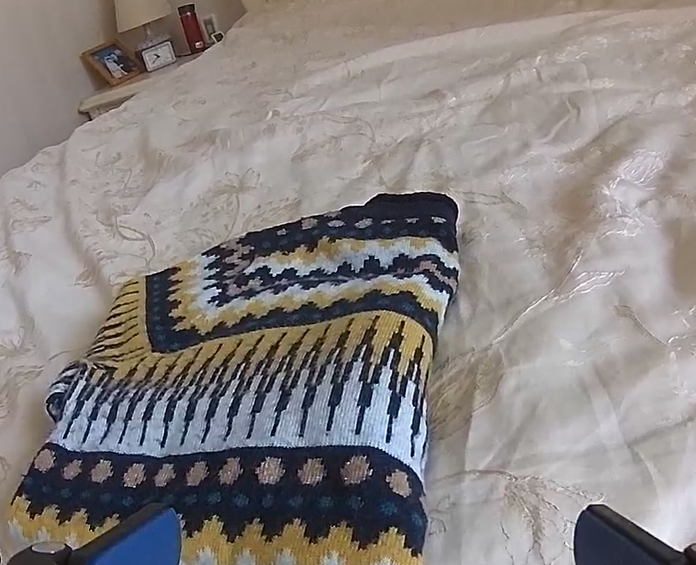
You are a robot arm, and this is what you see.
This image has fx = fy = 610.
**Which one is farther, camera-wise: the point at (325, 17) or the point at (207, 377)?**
point at (325, 17)

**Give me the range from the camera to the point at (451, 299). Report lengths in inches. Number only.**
13.9

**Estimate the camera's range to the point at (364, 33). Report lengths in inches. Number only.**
47.7

